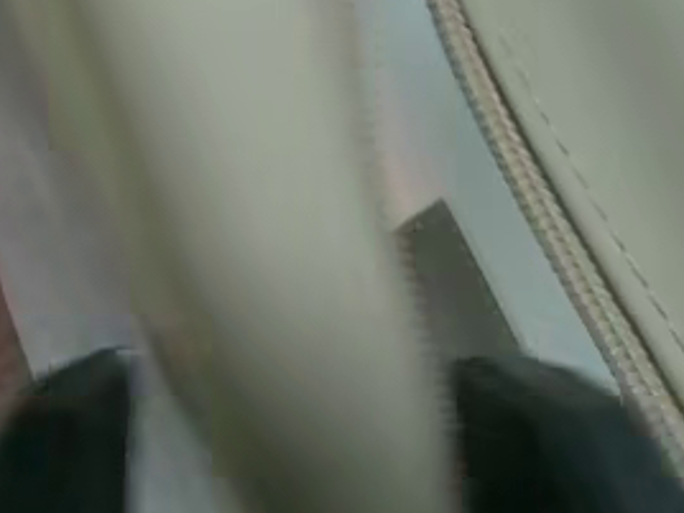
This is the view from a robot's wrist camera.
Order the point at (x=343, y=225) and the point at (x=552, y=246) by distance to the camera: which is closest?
The point at (x=343, y=225).
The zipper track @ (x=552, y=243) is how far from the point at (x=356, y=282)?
About 3.3 centimetres.
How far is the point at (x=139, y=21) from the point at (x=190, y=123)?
About 0.9 centimetres.
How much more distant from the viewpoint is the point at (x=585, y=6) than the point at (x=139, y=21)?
About 3.6 centimetres.
